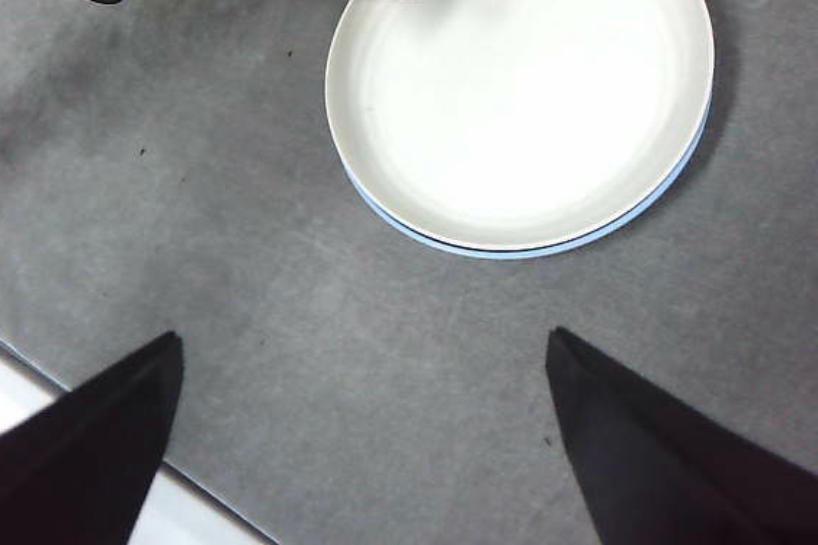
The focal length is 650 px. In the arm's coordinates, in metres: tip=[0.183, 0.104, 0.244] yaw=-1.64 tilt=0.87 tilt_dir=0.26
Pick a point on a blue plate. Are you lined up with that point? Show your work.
Blue plate: at (400, 227)
Spot straight below the gripper: (530, 446)
Gap right in the image: about -0.056 m
Gap up in the image: about 0.110 m
Image right, in the arm's axes = (cos(yaw), sin(yaw)) = (cos(-1.64), sin(-1.64)) = (-0.069, -0.998)
Image up, in the arm's axes = (-sin(yaw), cos(yaw)) = (0.998, -0.069)
Move = gap right * image right + gap up * image up = -0.056 * (-0.069, -0.998) + 0.110 * (0.998, -0.069) = (0.114, 0.048) m
New position = tip + move = (0.183, 0.104) + (0.114, 0.048) = (0.297, 0.152) m
Distance to move = sqrt(0.114^2 + 0.048^2) = 0.124 m
Lined up (within 0.02 m)? 0.124 >= 0.02, so no
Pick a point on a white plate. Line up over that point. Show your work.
White plate: at (522, 66)
Spot straight below the gripper: (530, 446)
Gap right in the image: about 0.018 m
Gap up in the image: about 0.205 m
Image right, in the arm's axes = (cos(yaw), sin(yaw)) = (cos(-1.64), sin(-1.64)) = (-0.069, -0.998)
Image up, in the arm's axes = (-sin(yaw), cos(yaw)) = (0.998, -0.069)
Move = gap right * image right + gap up * image up = 0.018 * (-0.069, -0.998) + 0.205 * (0.998, -0.069) = (0.203, -0.032) m
New position = tip + move = (0.183, 0.104) + (0.203, -0.032) = (0.386, 0.072) m
Distance to move = sqrt(0.203^2 + (-0.032)^2) = 0.206 m
Lined up already (within 0.02 m)? 0.206 >= 0.02, so no
